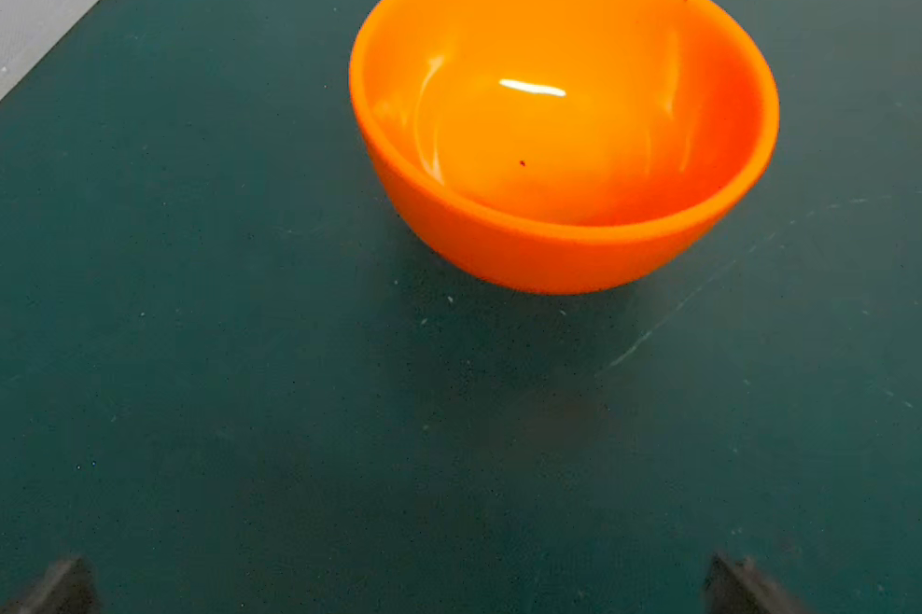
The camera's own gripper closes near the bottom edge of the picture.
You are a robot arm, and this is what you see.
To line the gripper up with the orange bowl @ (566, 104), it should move 55mm to the right and 31mm up.
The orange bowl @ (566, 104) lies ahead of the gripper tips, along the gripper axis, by 148mm.
